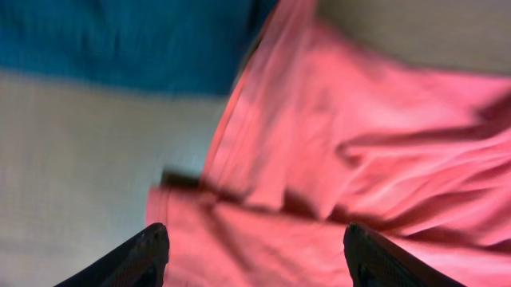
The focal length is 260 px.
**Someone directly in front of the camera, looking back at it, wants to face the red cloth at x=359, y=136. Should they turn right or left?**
left

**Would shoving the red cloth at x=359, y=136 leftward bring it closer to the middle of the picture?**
yes

